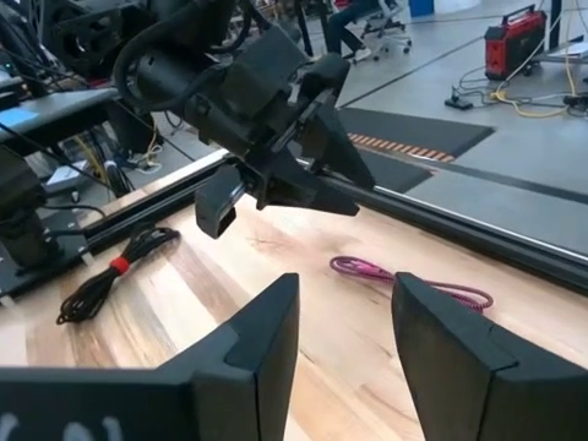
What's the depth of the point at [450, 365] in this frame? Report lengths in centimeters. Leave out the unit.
6.9
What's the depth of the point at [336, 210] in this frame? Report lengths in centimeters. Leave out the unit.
30.7
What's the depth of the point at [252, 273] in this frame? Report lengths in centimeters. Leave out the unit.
45.5
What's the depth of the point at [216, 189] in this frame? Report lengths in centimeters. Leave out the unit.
27.0
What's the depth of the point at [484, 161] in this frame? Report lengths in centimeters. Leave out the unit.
226.3
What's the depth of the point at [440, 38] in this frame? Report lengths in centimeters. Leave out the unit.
497.4
